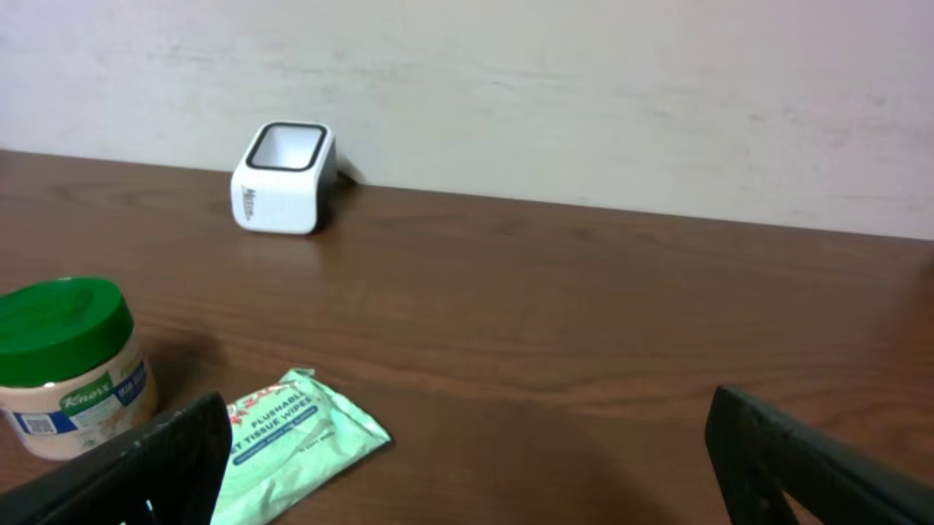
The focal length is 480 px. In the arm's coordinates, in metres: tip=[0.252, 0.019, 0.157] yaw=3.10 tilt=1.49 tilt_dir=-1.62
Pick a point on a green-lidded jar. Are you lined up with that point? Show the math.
Green-lidded jar: pixel (66, 358)
Going straight down, the gripper lands: below the picture
Offset right in the picture ≈ -0.189 m
Offset up in the picture ≈ 0.106 m
Picture right, in the arm's axes = (cos(yaw), sin(yaw)) = (cos(3.10), sin(3.10)) = (-0.999, 0.042)
Picture up, in the arm's axes = (-sin(yaw), cos(yaw)) = (-0.042, -0.999)
Move = offset right × picture right + offset up × picture up = -0.189 × (-0.999, 0.042) + 0.106 × (-0.042, -0.999) = (0.184, -0.114) m
New position = tip + move = (0.252, 0.019) + (0.184, -0.114) = (0.436, -0.095) m
Length of the move = √(0.184² + (-0.114)²) = 0.216 m
Lined up (within 0.02 m)? 0.216 ≥ 0.02, so no
